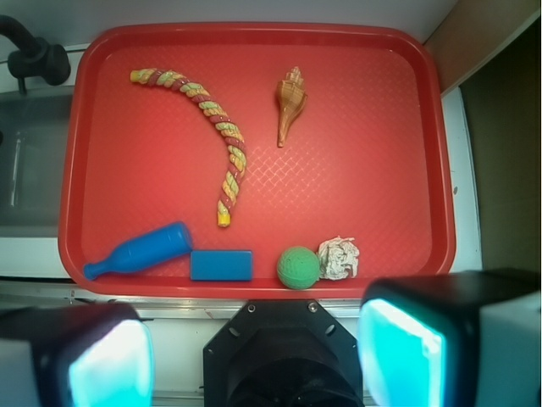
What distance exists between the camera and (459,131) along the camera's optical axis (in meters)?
0.32

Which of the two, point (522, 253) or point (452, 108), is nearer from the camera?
point (522, 253)

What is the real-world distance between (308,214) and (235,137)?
0.12 metres

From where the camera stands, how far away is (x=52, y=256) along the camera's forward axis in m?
0.30

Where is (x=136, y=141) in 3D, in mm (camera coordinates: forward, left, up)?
(309, 135, 74)

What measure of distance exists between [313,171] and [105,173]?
231 millimetres

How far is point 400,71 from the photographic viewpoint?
32.4cm

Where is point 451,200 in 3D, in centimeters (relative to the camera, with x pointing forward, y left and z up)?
(29.3, -21.1, 0.8)

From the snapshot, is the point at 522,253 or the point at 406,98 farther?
the point at 406,98

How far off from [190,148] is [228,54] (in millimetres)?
124

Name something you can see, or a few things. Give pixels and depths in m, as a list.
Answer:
- seashell (290,104): 0.304 m
- blue bottle (139,249): 0.264 m
- green ball (299,267): 0.269 m
- crumpled foil wad (339,259): 0.281 m
- red tray (432,169): 0.305 m
- flat blue block (222,265): 0.281 m

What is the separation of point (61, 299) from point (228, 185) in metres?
0.22

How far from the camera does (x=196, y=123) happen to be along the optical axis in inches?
12.30

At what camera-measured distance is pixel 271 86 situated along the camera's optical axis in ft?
1.06

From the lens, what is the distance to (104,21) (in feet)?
1.02

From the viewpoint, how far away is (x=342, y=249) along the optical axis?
0.28 meters

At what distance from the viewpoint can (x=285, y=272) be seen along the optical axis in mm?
269
